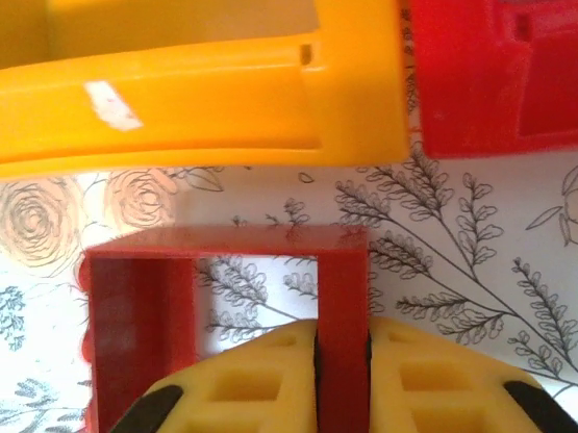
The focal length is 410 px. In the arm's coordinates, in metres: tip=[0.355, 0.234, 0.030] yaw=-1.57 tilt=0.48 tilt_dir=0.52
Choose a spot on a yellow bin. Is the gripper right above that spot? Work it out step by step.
Yellow bin: at (299, 36)
Going straight down, the gripper lands at: (341, 337)
Gap right in the image ≈ 0.001 m
Gap up in the image ≈ 0.059 m
Image right, in the arm's axes = (cos(yaw), sin(yaw)) = (cos(-1.57), sin(-1.57)) = (0.001, -1.000)
Image up, in the arm's axes = (-sin(yaw), cos(yaw)) = (1.000, 0.001)
Move = gap right · image right + gap up · image up = 0.001 · (0.001, -1.000) + 0.059 · (1.000, 0.001) = (0.059, -0.001) m
New position = tip + move = (0.355, 0.234) + (0.059, -0.001) = (0.414, 0.233) m
Distance to move = √(0.059² + (-0.001)²) = 0.059 m
Lined up (within 0.02 m)? 0.059 ≥ 0.02, so no
